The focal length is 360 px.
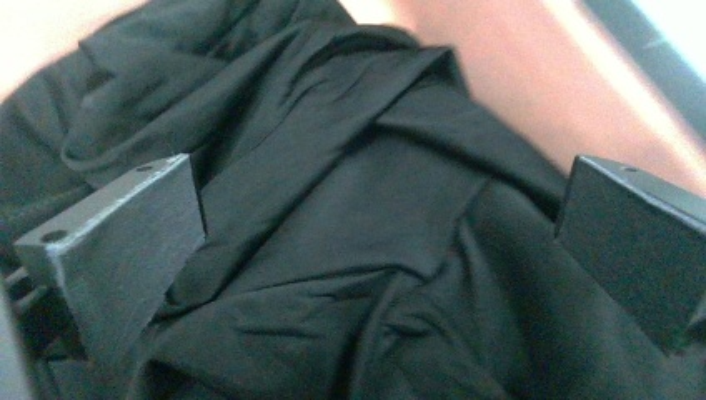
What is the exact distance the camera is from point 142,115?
12.0 cm

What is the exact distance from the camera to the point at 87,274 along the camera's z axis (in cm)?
5.2

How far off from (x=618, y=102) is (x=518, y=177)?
3.3 centimetres

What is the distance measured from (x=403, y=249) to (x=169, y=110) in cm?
9.0

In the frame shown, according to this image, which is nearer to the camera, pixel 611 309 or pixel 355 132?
pixel 611 309

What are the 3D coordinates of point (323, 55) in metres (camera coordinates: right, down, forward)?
(-0.010, -0.054, 0.135)

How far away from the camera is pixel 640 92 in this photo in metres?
0.092

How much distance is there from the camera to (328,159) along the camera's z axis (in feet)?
0.397

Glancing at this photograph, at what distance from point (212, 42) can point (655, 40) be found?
133mm

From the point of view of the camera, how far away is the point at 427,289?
0.111 meters

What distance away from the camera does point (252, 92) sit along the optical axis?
0.131 m

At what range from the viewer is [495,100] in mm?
132

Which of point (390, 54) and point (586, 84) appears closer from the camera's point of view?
point (586, 84)

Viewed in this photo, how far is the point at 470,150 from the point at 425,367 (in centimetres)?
6.9

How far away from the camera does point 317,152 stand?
121 millimetres

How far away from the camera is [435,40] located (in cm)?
14.5

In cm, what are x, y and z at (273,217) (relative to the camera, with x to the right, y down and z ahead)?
(-2.5, 0.6, 11.8)

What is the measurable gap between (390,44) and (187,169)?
3.73 inches

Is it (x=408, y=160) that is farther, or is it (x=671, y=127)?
(x=408, y=160)

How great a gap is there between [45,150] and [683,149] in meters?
0.192

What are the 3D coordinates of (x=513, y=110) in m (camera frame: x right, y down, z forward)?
(0.057, -0.031, 0.127)
